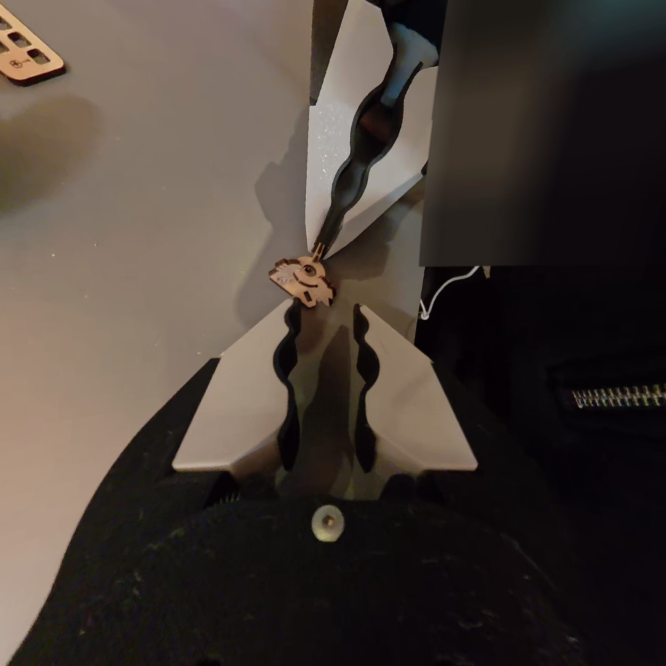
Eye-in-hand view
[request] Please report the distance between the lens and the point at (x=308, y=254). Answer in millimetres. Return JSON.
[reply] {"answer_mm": 166}
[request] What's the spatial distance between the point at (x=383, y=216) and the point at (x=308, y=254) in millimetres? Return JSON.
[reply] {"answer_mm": 71}
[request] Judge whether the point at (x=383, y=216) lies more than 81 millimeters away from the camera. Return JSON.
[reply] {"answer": true}
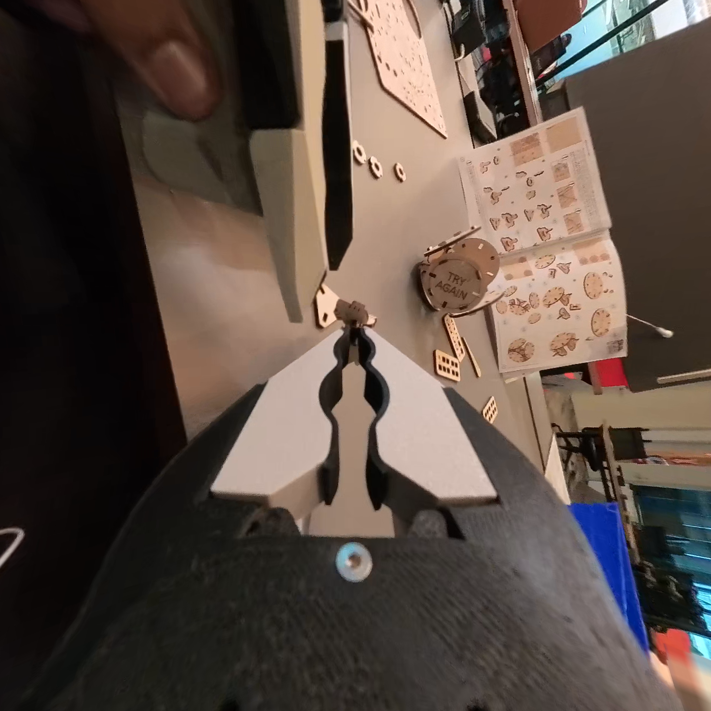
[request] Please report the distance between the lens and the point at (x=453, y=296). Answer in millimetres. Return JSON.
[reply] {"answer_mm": 265}
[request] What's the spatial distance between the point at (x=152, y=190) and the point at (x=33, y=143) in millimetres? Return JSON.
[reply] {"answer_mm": 33}
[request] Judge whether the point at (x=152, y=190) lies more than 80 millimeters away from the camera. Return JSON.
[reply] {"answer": true}
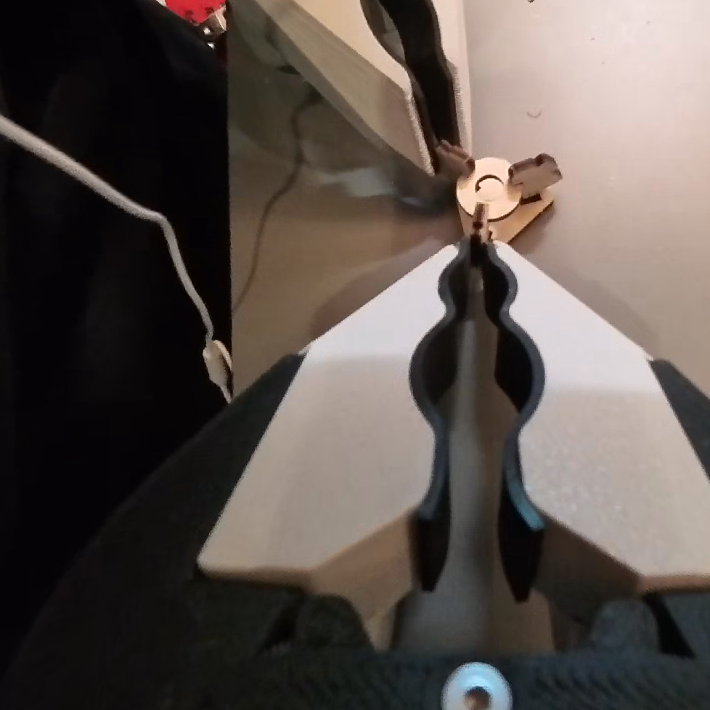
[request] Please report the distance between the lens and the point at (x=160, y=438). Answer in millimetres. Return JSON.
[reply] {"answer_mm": 199}
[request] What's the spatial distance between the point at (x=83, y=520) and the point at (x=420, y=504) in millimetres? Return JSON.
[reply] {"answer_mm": 146}
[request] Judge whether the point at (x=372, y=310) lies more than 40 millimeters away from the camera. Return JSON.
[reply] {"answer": true}
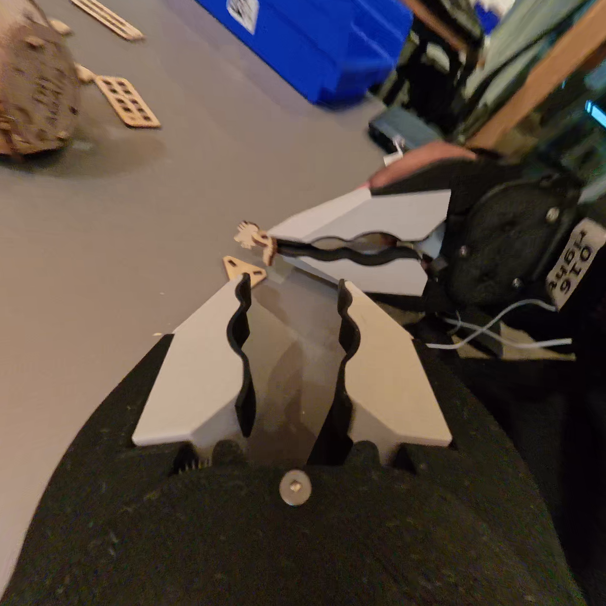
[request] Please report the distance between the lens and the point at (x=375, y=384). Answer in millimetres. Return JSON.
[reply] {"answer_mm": 75}
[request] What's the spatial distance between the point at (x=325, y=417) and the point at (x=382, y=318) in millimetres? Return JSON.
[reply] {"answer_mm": 82}
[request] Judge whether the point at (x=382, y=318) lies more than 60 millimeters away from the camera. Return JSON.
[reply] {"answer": true}
